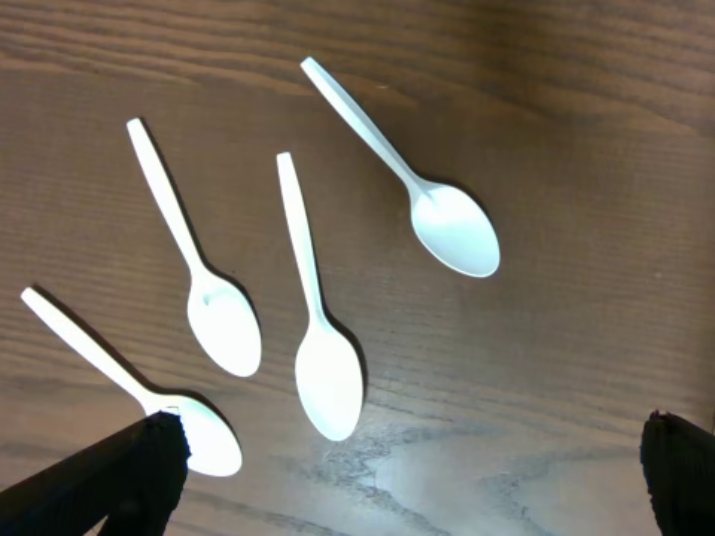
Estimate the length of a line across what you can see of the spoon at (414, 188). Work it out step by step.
Actual span ~ 14.0 cm
Edges: (326, 101), (495, 269)
Apparent span = sqrt((495 - 326)**2 + (269 - 101)**2) = 238 px
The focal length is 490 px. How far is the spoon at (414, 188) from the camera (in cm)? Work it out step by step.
Distance from the camera = focal length * actual span / apparent span = 490 * 14.0 / 238 = 28.8 cm
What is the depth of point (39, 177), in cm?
29.4
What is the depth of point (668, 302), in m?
0.27
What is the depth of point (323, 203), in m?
0.28
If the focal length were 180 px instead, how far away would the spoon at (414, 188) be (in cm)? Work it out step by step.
Distance from the camera = focal length * actual span / apparent span = 180 * 14.0 / 238 = 10.6 cm
